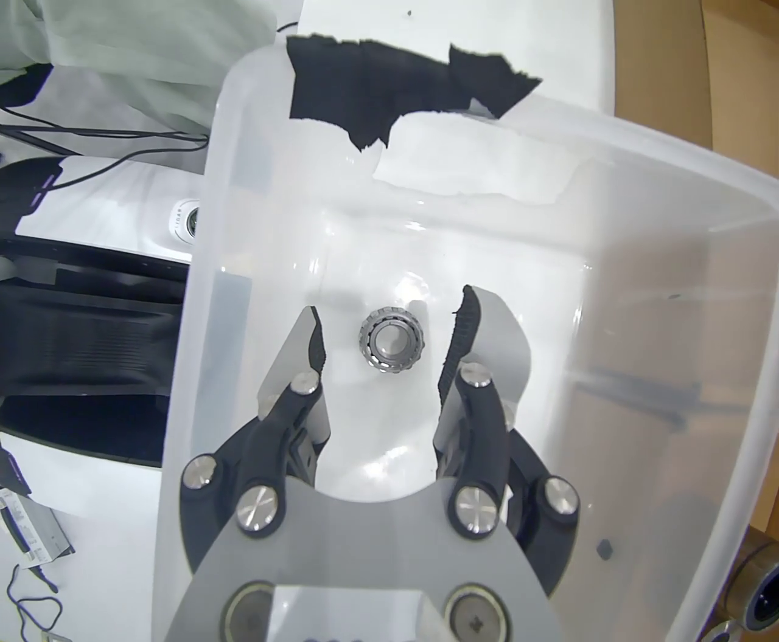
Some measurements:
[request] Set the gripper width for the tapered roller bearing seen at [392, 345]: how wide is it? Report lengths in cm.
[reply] 3.6
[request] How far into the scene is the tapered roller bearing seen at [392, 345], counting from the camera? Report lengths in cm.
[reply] 16.7
